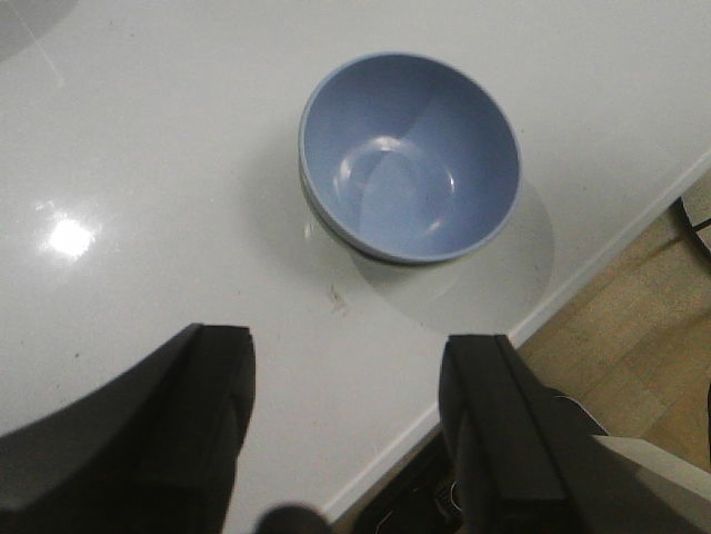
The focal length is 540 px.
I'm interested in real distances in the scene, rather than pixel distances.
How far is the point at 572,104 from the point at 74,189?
1.184 feet

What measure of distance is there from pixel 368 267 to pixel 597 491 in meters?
0.293

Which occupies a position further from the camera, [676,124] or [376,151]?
[676,124]

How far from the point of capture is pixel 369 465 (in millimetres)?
325

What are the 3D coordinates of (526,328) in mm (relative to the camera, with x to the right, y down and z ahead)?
(111, 56, 357)

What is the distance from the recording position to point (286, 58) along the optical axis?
0.412 m

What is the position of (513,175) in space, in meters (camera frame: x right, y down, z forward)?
(0.093, -0.039, 0.322)

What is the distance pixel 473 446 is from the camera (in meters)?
0.087

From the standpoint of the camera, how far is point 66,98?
1.281 feet

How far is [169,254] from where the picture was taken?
0.358 m

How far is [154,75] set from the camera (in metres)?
0.401

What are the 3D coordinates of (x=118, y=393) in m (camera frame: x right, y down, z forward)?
(-0.037, 0.023, 0.084)

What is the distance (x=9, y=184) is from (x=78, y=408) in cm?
35.1

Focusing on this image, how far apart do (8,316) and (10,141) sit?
0.403 feet

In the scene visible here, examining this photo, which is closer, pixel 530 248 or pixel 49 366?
pixel 49 366

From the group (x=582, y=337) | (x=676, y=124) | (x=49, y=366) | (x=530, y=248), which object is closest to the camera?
(x=49, y=366)

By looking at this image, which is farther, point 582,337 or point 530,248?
point 582,337

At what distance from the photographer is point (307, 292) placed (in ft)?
1.164

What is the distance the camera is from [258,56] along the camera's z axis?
41.1cm

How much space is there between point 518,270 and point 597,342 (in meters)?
0.866

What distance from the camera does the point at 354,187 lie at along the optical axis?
354 mm

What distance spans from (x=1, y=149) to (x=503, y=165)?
0.335 meters

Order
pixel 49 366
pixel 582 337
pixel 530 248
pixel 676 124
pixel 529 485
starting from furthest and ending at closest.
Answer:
1. pixel 582 337
2. pixel 676 124
3. pixel 530 248
4. pixel 49 366
5. pixel 529 485
